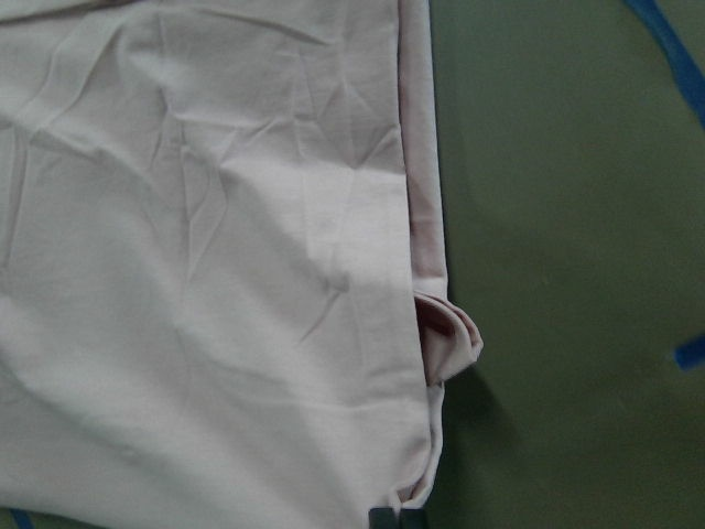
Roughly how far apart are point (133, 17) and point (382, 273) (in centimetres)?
17.7

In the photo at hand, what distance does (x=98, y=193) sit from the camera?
259 mm

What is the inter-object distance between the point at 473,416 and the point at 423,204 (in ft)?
0.312

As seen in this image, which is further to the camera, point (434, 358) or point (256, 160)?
point (256, 160)

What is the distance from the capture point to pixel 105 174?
0.256 meters

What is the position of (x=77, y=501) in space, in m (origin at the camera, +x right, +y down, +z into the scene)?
(-0.141, 0.122, 0.259)

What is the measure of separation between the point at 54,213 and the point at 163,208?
0.065m

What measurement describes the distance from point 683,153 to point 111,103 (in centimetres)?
26.2

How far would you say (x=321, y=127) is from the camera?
0.764 feet

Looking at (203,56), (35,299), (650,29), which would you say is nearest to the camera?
(650,29)

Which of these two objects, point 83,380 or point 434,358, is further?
point 83,380

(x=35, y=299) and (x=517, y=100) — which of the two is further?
(x=35, y=299)

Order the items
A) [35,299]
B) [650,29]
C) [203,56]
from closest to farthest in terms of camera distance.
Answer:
[650,29] → [203,56] → [35,299]

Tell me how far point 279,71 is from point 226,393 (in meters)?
0.152

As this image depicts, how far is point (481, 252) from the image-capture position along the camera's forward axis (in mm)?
220

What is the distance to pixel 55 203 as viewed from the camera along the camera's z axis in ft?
0.872

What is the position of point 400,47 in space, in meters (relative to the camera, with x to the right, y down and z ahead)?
(0.020, -0.095, 0.224)

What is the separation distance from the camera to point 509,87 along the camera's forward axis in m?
0.215

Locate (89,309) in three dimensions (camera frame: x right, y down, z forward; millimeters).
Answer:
(-136, 24, 262)

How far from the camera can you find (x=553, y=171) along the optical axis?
8.37 inches

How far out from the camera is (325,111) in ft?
0.760

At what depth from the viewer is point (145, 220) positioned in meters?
0.253

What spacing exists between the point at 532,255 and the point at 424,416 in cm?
8.2
